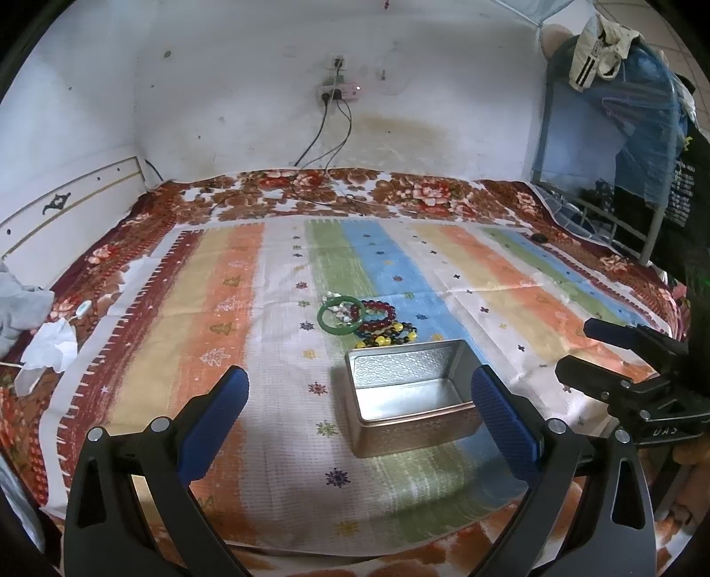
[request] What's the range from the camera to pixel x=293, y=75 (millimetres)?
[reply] ~878 mm
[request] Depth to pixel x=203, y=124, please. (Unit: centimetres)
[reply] ~90.6 cm
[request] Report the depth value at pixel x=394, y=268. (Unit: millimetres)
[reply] ~578 mm
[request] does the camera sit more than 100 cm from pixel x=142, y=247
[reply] Nope
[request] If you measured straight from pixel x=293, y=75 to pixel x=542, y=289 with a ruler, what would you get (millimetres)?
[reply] ~1233 mm
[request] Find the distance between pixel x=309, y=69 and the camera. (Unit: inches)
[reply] ~34.5 in
